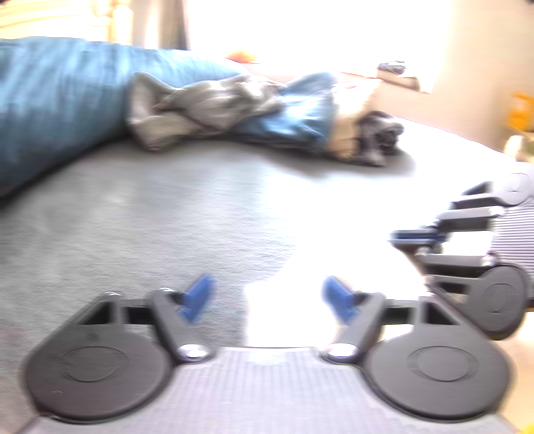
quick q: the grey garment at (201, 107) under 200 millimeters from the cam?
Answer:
No.
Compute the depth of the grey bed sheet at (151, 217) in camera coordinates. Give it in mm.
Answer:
About 237 millimeters.
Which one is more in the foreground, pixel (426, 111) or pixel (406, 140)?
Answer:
Pixel (406, 140).
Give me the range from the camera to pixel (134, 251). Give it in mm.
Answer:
About 197 millimeters.
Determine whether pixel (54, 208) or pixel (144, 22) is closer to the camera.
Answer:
Pixel (54, 208).
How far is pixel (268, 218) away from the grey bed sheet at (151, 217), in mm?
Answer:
About 121 millimeters.
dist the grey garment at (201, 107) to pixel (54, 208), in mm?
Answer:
About 291 millimeters.
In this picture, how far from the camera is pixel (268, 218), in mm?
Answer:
About 246 millimeters.
